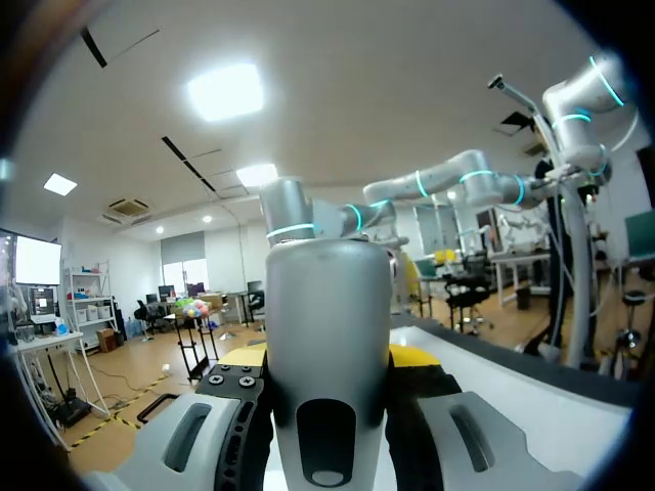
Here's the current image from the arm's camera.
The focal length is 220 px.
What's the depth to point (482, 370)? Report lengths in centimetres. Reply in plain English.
Point (482, 370) sits 29.0 centimetres from the camera.
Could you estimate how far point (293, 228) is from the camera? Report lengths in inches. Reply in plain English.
The distance from the camera to point (293, 228) is 15.9 inches.
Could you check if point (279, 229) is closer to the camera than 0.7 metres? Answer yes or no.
yes
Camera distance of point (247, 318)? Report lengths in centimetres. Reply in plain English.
The z-distance from the camera to point (247, 318) is 453.2 centimetres.
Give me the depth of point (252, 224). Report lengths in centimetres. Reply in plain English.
The camera is separated from point (252, 224) by 476.5 centimetres.
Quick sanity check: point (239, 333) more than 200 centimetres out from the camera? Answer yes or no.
yes
